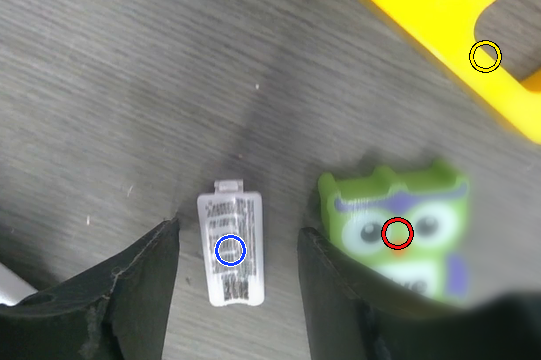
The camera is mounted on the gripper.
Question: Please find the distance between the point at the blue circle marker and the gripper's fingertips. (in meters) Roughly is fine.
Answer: 0.01

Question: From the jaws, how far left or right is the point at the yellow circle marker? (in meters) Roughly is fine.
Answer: 0.07 to the right

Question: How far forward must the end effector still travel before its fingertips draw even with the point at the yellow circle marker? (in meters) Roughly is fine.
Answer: 0.02

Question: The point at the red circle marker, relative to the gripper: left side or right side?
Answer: right

